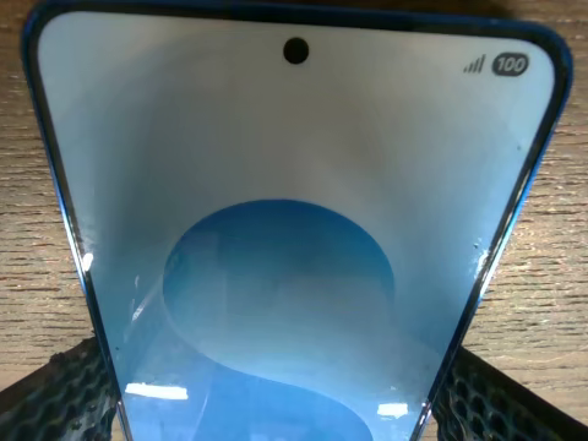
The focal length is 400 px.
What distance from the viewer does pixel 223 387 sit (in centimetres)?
8.6

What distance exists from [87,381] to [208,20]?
2.78 inches

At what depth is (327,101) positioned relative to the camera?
0.186ft

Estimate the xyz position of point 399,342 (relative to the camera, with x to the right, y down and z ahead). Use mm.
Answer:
(21, 25, 81)

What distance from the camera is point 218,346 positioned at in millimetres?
80

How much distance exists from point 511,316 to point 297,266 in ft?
0.187

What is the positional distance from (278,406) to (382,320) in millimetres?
33

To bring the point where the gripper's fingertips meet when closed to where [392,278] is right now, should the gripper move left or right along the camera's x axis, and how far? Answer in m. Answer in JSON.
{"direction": "right", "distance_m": 0.022}

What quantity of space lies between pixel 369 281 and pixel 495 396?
0.100 ft

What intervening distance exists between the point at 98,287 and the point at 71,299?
0.022m

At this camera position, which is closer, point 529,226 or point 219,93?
point 219,93

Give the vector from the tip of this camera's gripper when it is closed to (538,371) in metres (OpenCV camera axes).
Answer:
(0.067, 0.006, 0.009)

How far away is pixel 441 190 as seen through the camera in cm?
6.4

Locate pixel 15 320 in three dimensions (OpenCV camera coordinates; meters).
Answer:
(-0.067, 0.024, 0.092)

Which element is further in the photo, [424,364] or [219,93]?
[424,364]

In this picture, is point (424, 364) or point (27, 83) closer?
point (27, 83)

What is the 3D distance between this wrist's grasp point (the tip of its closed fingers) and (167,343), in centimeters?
2.8

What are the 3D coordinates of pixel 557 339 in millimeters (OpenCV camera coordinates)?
(65, 29, 98)

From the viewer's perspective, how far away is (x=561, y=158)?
0.074 meters

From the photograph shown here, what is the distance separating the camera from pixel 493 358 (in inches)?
3.98

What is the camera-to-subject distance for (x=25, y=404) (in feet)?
0.201

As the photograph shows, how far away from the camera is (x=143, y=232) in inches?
2.64

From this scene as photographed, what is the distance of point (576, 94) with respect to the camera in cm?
6.8

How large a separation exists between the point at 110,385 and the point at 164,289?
31mm
